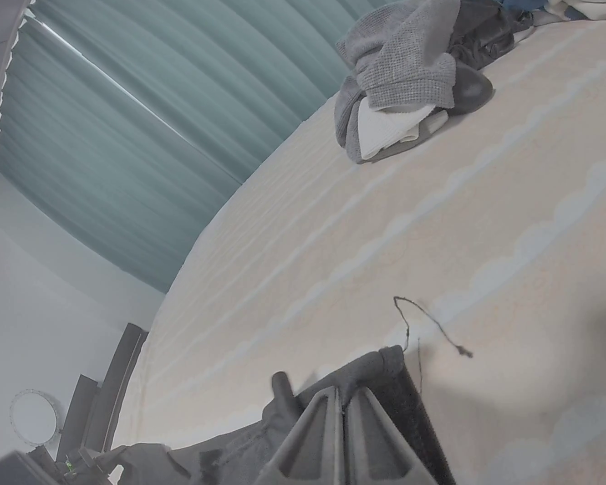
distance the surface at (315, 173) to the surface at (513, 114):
0.30 m
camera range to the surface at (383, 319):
0.13 m
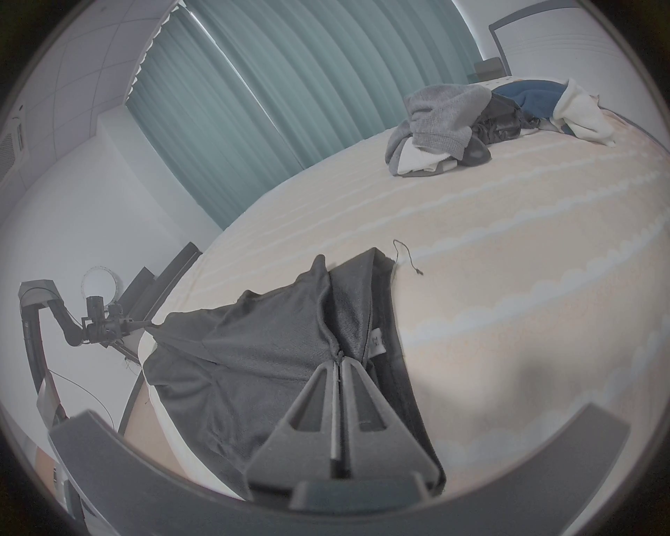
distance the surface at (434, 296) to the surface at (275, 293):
0.17 m
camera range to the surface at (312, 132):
1.30 m
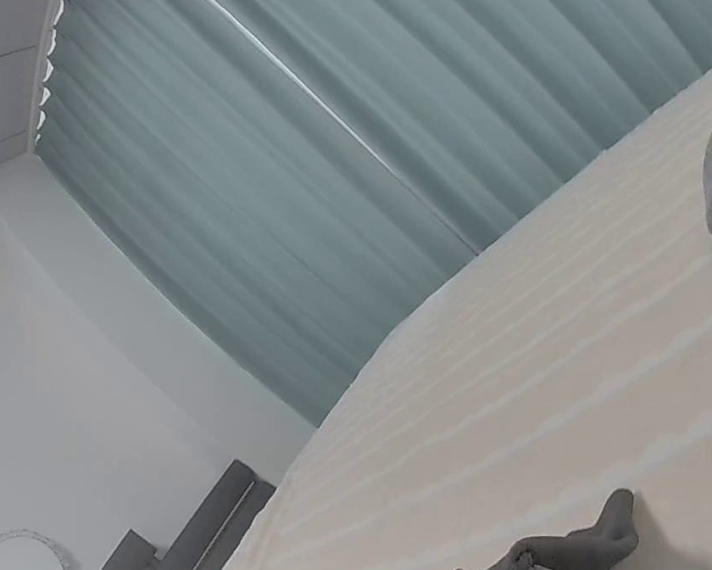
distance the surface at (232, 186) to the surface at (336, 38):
0.81 m
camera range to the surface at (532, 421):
0.31 m
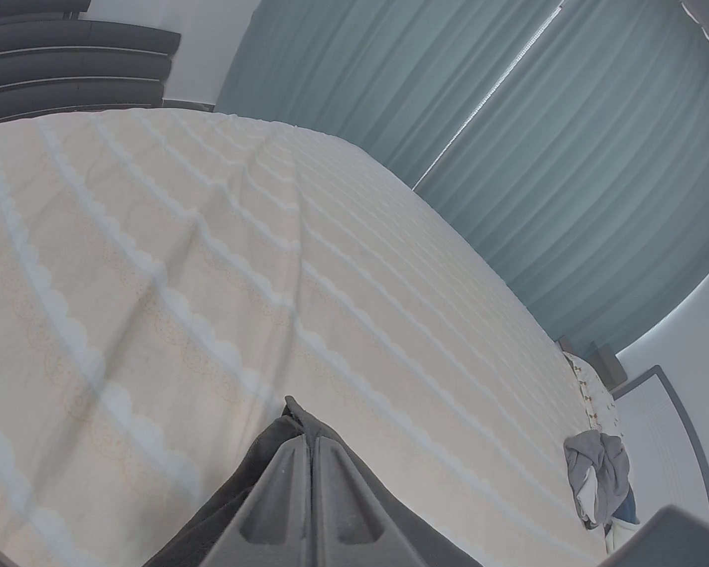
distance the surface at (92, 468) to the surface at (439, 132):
1.73 m
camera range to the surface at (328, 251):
0.34 m
